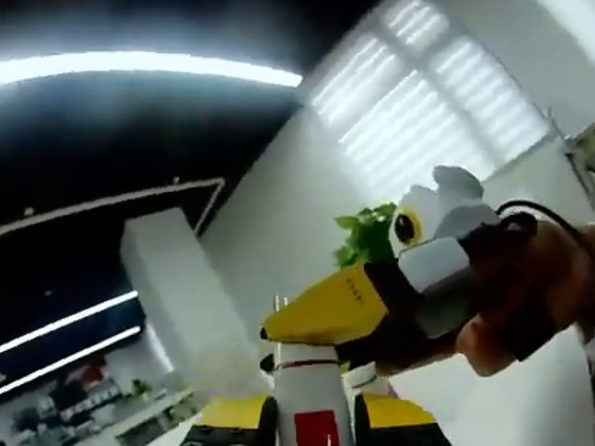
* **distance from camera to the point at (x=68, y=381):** 3.41 m
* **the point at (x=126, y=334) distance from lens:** 4.62 m
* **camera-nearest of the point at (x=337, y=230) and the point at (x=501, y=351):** the point at (x=501, y=351)
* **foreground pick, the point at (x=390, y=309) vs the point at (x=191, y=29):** the point at (x=390, y=309)
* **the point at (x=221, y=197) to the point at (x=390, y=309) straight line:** 3.81 m
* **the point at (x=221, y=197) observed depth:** 3.78 m
